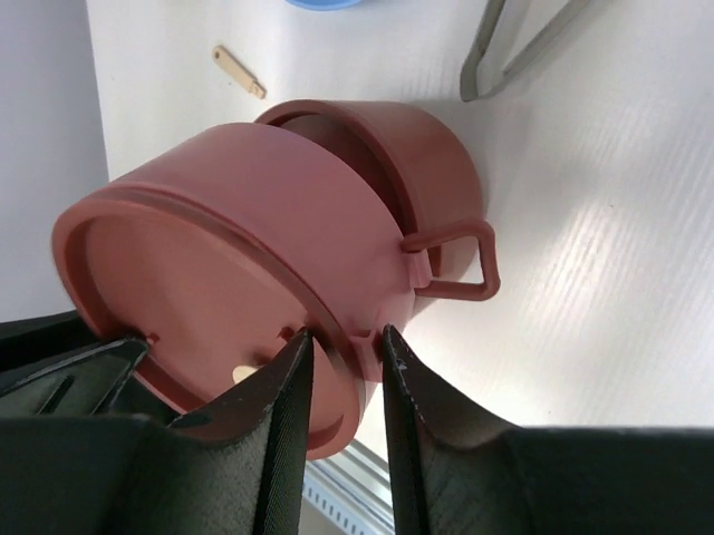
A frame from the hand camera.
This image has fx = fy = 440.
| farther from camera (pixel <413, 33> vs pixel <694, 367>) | Pixel <413, 33> |
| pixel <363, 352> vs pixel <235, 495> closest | Pixel <235, 495> |
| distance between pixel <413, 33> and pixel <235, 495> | 29 cm |
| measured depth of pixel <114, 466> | 3 cm |
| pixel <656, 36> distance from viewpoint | 21 cm |
